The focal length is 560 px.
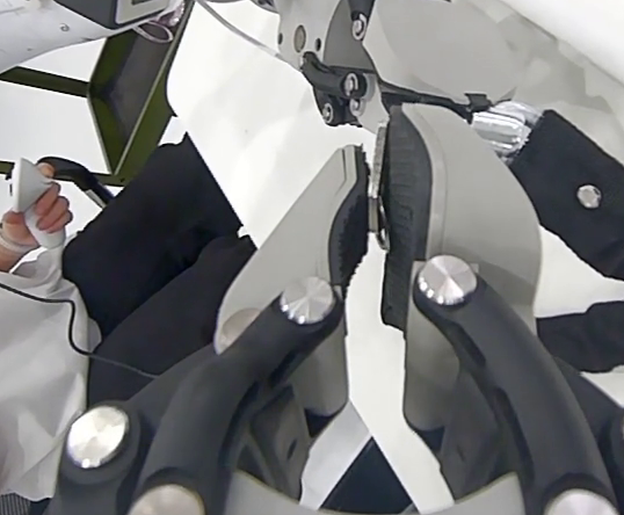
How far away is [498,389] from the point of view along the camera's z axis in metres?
0.070

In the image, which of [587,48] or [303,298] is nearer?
[303,298]

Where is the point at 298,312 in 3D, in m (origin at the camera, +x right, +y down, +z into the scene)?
(-0.003, 0.008, 0.086)

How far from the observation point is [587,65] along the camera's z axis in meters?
0.263

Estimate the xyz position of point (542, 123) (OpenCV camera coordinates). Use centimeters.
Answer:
(7.7, -4.4, 17.8)

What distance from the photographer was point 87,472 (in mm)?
75

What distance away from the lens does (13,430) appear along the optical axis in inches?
29.87

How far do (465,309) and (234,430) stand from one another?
1.30 inches

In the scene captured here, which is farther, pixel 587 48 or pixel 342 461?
pixel 342 461

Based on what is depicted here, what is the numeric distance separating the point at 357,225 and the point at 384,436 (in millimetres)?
308

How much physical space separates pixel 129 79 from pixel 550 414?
4.266ft

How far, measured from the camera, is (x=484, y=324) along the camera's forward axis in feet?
0.248

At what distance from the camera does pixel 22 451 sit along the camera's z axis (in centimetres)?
76.5

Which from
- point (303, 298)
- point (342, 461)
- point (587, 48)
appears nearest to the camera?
point (303, 298)

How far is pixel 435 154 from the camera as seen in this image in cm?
10.3

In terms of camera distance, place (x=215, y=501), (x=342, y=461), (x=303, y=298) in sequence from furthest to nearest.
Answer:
(x=342, y=461)
(x=303, y=298)
(x=215, y=501)

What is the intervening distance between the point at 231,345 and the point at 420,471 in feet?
1.044

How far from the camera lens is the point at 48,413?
78.3 centimetres

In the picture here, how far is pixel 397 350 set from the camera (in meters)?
0.380

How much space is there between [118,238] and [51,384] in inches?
7.96

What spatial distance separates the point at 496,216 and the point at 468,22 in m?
0.127

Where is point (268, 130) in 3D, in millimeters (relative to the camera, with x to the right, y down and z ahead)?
(-45, -112, 499)
